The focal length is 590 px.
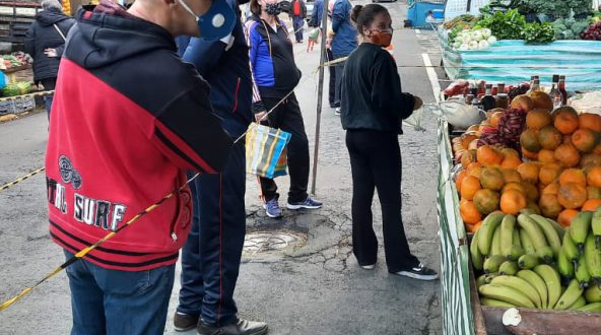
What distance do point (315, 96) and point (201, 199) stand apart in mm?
9070

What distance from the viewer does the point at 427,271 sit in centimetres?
457

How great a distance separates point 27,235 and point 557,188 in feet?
16.1

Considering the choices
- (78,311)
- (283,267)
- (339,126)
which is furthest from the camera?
(339,126)

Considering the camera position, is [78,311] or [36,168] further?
[36,168]

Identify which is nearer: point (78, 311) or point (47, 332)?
point (78, 311)

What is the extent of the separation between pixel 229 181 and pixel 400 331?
1.49m

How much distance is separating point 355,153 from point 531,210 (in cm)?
182

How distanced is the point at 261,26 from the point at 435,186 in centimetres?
279

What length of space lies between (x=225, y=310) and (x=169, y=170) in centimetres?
181

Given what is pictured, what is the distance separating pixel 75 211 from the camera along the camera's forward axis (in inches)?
86.8

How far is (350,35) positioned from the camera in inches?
386

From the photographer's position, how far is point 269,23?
5.63m

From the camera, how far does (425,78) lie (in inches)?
587

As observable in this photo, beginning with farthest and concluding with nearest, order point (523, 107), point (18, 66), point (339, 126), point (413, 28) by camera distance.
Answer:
point (413, 28) → point (18, 66) → point (339, 126) → point (523, 107)

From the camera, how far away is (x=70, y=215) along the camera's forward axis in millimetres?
2228

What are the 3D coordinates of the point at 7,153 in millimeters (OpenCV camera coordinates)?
(-4425, -214, 9286)

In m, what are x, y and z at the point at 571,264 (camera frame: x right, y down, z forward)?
(1.06, 0.38, 2.27)

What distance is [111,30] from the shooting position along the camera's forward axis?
2052 mm

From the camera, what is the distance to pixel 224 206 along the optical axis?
3.56 meters

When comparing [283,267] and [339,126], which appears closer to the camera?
[283,267]

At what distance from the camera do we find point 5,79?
42.3 ft

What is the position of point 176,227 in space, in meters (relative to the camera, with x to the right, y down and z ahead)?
(-0.47, 0.23, 2.29)
